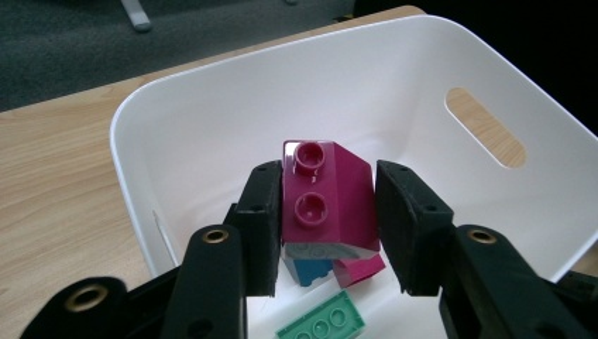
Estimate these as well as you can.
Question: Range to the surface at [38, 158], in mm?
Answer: 281 millimetres

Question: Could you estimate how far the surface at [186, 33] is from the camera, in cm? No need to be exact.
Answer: 133 centimetres

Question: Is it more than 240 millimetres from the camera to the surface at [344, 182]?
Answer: No

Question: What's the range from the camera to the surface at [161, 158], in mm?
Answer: 194 millimetres

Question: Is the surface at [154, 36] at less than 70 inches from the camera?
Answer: Yes

